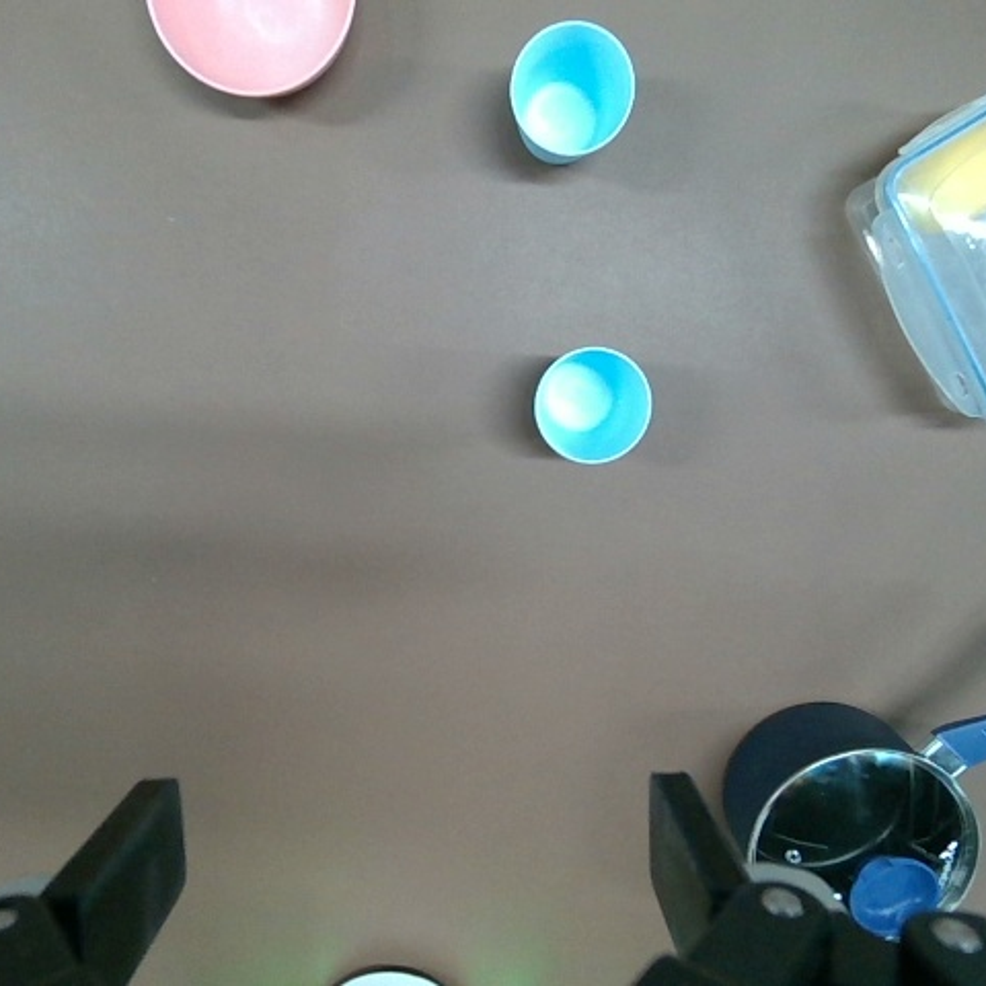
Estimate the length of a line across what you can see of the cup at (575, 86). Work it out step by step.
True size ≈ 8.4 cm
Endpoints: (516, 116), (630, 59)
Size in pixels = √((630 − 516)² + (116 − 59)²) = 127 px
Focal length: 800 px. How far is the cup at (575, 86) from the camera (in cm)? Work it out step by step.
Distance = focal length × true size ÷ size in pixels = 800 × 8.4 ÷ 127 = 52.9 cm
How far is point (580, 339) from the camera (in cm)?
59.6
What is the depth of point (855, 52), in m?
0.553
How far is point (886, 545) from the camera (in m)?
0.622
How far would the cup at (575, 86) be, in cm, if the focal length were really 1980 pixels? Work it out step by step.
Distance = focal length × true size ÷ size in pixels = 1980 × 8.4 ÷ 127 = 131.0 cm
